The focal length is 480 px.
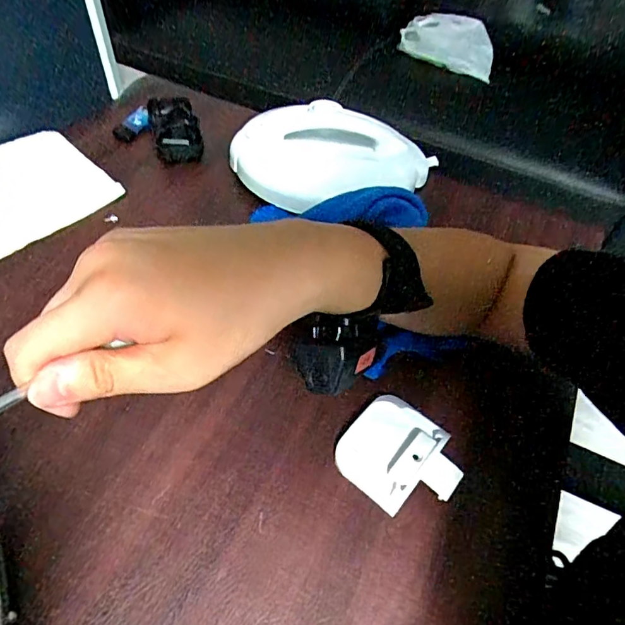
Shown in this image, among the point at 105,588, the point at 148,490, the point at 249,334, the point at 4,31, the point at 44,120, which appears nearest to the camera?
the point at 249,334

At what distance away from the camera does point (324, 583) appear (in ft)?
0.988

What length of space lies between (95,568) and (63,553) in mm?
23

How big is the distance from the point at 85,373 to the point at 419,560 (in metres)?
0.245

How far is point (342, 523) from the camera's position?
32.6 cm

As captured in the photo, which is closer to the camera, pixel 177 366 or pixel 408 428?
pixel 177 366

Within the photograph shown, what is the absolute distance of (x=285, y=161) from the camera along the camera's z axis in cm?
65.1

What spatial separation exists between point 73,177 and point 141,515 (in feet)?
1.235

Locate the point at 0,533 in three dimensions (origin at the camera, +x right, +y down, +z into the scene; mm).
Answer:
(-189, 134, 294)

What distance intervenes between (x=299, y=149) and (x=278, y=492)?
44.1 centimetres

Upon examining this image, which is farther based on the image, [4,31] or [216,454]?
[4,31]

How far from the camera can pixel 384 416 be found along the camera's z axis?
363 millimetres

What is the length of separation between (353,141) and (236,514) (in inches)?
17.04

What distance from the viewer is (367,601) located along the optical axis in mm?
296

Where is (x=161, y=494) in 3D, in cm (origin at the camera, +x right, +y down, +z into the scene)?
(-10.2, 12.3, 32.9)

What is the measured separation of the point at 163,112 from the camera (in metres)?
0.626

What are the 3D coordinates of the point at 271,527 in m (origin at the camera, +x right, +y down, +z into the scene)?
(-0.027, 0.142, 0.320)

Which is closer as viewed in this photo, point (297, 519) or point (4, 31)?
point (297, 519)

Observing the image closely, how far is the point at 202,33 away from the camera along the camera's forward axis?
0.594 metres

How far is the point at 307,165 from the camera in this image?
641 mm

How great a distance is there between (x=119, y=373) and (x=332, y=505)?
203 millimetres

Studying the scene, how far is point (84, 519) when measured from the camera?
12.30 inches

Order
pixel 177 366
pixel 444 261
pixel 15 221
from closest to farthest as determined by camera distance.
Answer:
pixel 177 366
pixel 444 261
pixel 15 221
